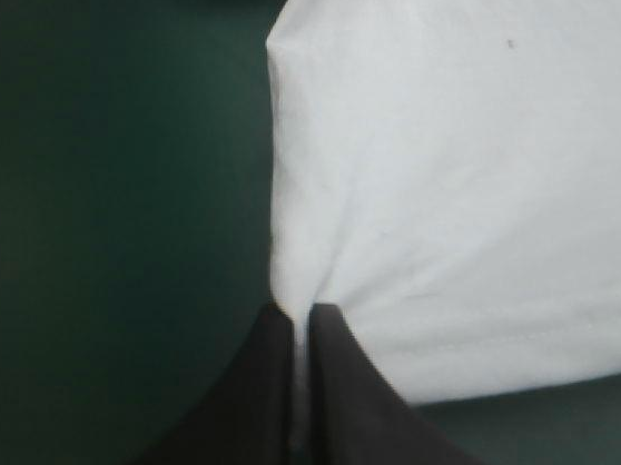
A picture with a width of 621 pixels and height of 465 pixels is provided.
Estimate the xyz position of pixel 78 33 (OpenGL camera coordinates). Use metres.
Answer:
(-0.100, 0.086, -0.232)

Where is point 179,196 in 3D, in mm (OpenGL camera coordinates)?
(-48, 13, -201)

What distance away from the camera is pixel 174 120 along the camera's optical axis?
216 millimetres

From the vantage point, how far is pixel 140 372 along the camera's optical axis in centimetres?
17.5

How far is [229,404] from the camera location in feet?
0.261

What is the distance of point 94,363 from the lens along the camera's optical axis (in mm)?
176

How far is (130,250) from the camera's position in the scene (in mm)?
192

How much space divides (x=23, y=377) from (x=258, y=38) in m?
0.156

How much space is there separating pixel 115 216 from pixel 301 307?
0.107 metres

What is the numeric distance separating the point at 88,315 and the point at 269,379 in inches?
4.60

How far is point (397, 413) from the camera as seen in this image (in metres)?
0.078

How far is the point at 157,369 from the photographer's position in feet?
0.576

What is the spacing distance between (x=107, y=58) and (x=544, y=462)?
0.216 metres

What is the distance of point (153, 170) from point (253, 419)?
5.80 inches

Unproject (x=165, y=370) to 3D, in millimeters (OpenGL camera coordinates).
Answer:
(-45, -43, -175)

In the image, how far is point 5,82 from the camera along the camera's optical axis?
0.222 metres

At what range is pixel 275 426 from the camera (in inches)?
2.95
